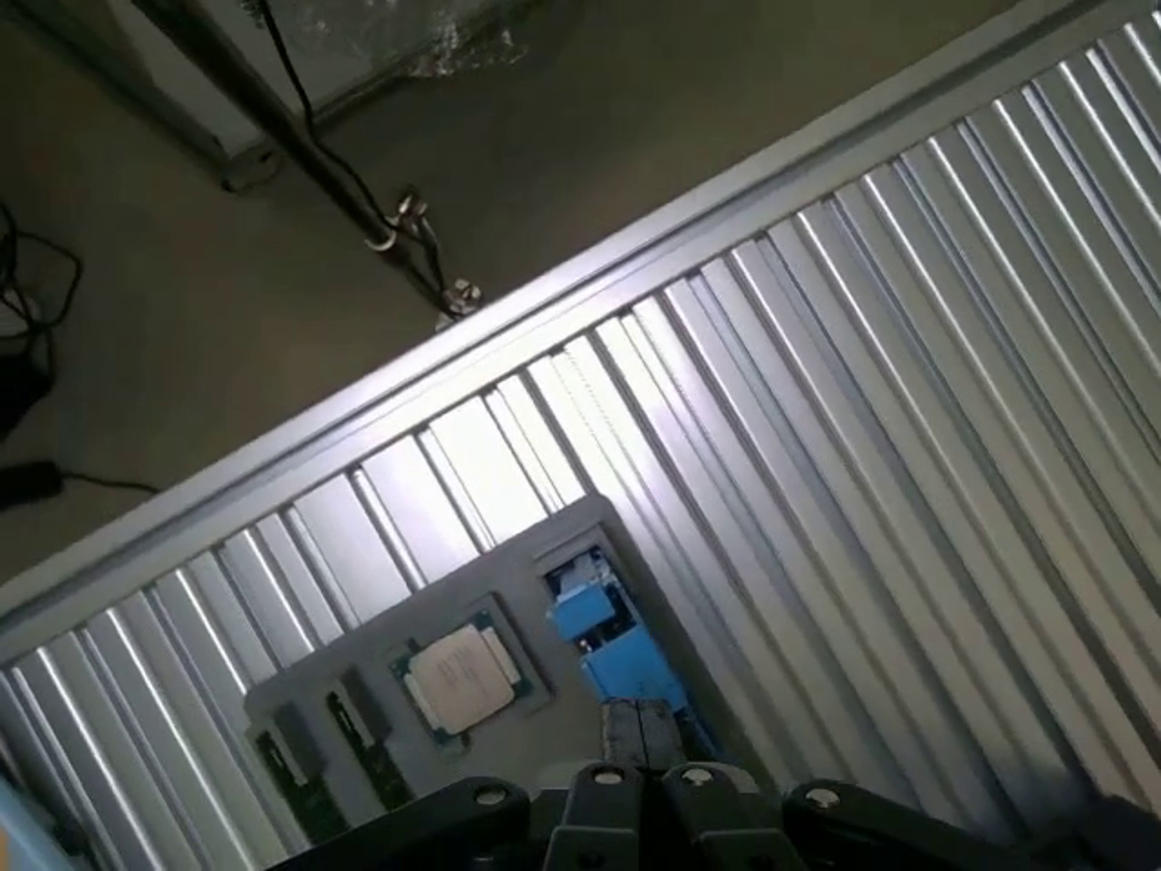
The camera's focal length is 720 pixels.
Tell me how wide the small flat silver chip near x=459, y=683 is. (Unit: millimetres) 49 millimetres
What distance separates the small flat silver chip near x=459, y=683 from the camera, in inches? 13.1 inches
